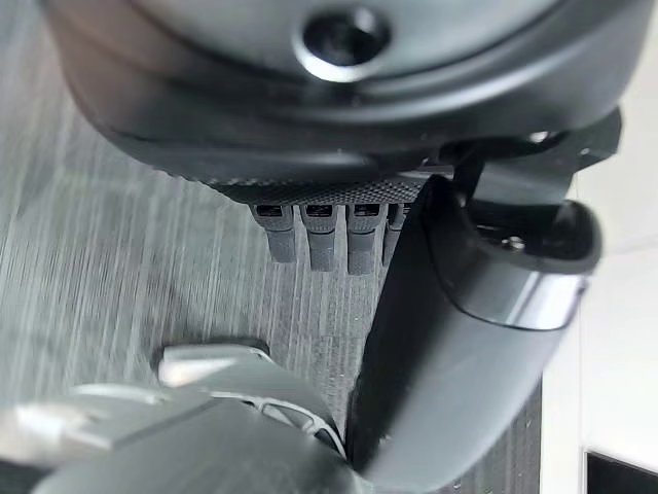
Question: Determine whether the surface at x=206, y=455 is located at a distance greater than 10 cm from the camera.
Answer: no

Question: Estimate the distance between the camera and the surface at x=267, y=187. Reply in plain English.
Answer: The distance between the camera and the surface at x=267, y=187 comes out to 9.4 cm.

Question: Could you figure out which of the surface at x=577, y=452 and the surface at x=185, y=428 is farther away? Reply in plain English.
Answer: Comparing the surface at x=185, y=428 and the surface at x=577, y=452, the more distant object is the surface at x=577, y=452.

Question: Which is farther out, the surface at x=471, y=334 or the surface at x=343, y=314? Reply in plain English.
Answer: When the surface at x=471, y=334 and the surface at x=343, y=314 are compared by camera distance, the farther is the surface at x=343, y=314.

